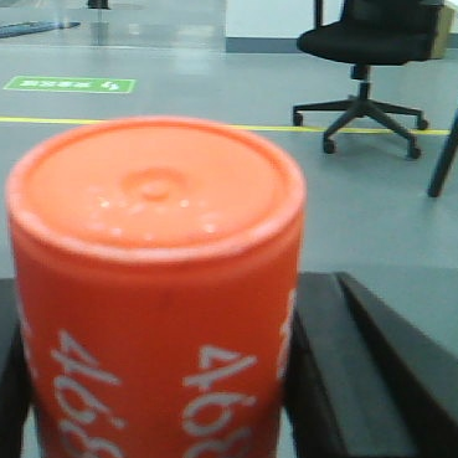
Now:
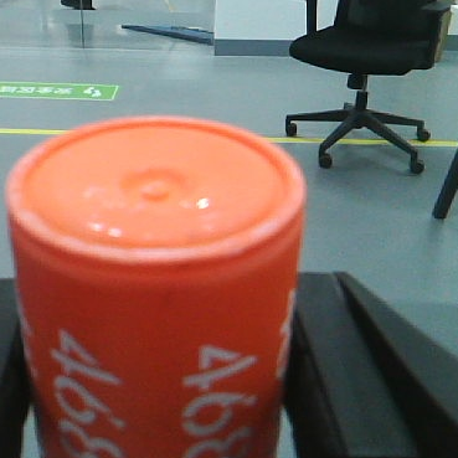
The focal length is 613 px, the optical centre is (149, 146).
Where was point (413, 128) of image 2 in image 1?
[413, 117]
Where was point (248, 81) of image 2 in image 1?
[258, 76]
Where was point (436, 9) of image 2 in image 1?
[432, 4]
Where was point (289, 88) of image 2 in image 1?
[297, 82]
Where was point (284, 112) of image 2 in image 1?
[292, 103]
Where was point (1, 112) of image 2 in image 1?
[25, 103]
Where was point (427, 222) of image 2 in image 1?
[422, 201]
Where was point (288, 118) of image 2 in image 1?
[295, 108]
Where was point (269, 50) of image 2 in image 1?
[278, 47]
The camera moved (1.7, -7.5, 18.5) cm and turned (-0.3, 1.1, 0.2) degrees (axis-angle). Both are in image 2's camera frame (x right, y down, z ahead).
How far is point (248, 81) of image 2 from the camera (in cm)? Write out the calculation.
Same point in image 1: (258, 76)
Lens distortion: small
Corrected for the turn = (258, 76) rotated by (0.3, -1.1, -0.2) degrees = (246, 73)
Shift in y = 73 - 81 = -8 px, too small to triangulate
Depth by eye ≈ 356.4 cm
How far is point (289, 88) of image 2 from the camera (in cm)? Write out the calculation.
Same point in image 1: (297, 82)
Lens distortion: small
Corrected for the turn = (297, 82) rotated by (0.3, -1.1, -0.2) degrees = (284, 79)
Shift in y = 79 - 88 = -9 px, too small to triangulate
Depth by eye ≈ 344.9 cm
